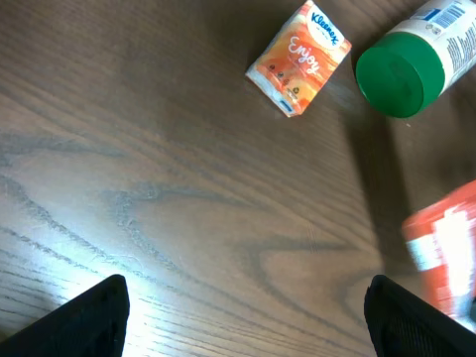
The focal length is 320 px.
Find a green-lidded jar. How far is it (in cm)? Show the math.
Location: (435, 45)
Endpoints: (399, 24), (450, 86)
Size in the image = sqrt((450 - 399)^2 + (86 - 24)^2) = 80 px
Actual size: about 6.2 cm
Depth = focal length * actual size / size in the image = 320 * 6.2 / 80 = 24.8 cm
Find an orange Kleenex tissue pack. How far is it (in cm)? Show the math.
Location: (290, 72)
Endpoints: (269, 98), (330, 22)
Size in the image = sqrt((330 - 269)^2 + (98 - 22)^2) = 97 px
Actual size: about 7.4 cm
Depth = focal length * actual size / size in the image = 320 * 7.4 / 97 = 24.4 cm
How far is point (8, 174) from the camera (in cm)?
21.4
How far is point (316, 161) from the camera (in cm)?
28.2
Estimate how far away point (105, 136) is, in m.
0.231
